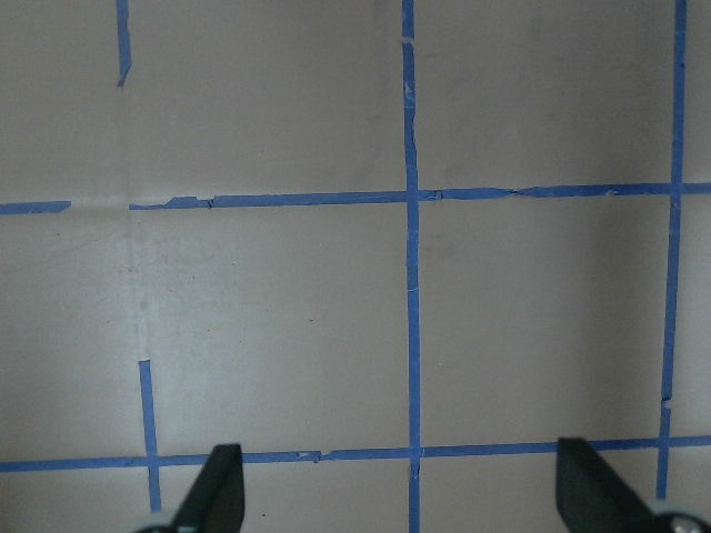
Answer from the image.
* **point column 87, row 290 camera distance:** 465 mm
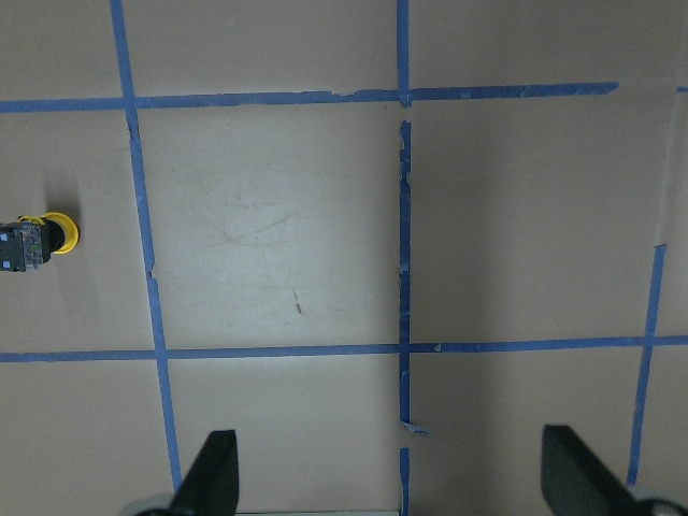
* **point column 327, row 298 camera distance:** 479 mm
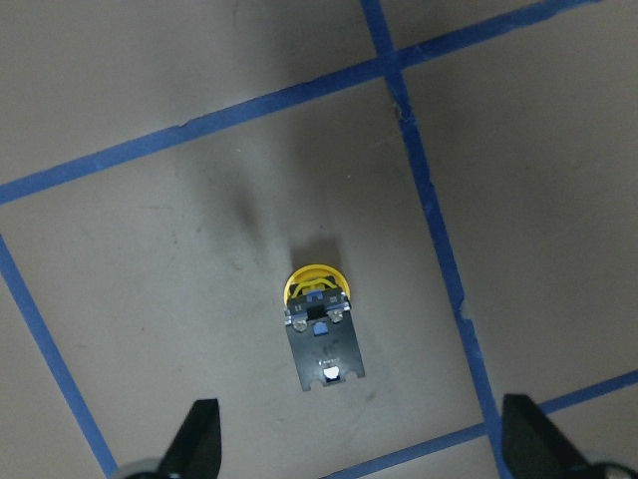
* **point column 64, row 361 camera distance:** 275 mm
